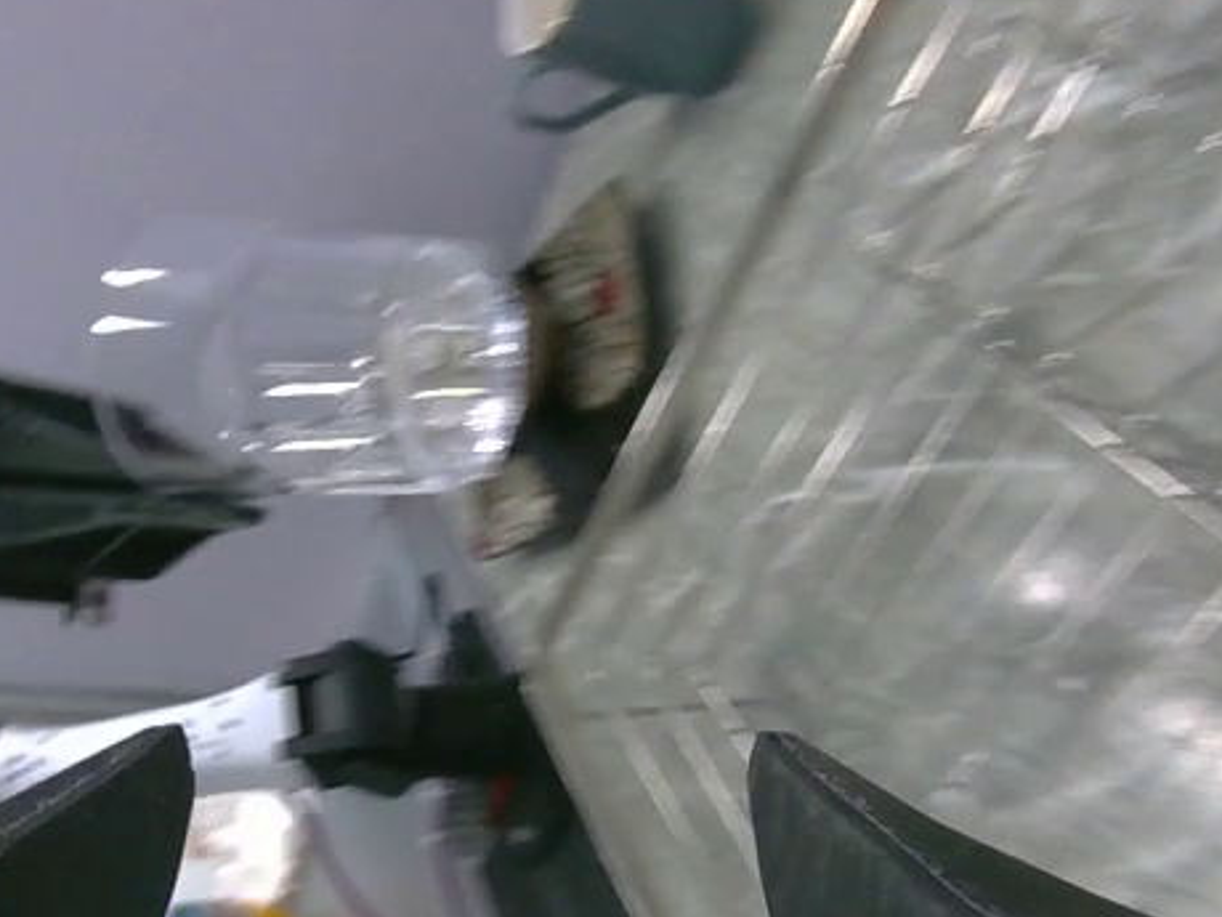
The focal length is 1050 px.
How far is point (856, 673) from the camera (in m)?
0.456
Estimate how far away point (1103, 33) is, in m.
0.382
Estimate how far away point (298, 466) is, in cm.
29.0
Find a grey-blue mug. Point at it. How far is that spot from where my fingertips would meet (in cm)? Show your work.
Where the fingertips would meet: at (466, 746), depth ≈ 14.9 cm
Grey-blue mug: at (646, 38), depth ≈ 53.3 cm
Forward = object depth - fingertip depth = 53.3 - 14.9 = 38.4 cm
Right of the fingertips ≈ 7.9 cm
Down from the fingertips ≈ -31.5 cm
Distance = √(forward² + right² + down²) = √(38.4² + 7.9² + (-31.5)²) = 50.3 cm
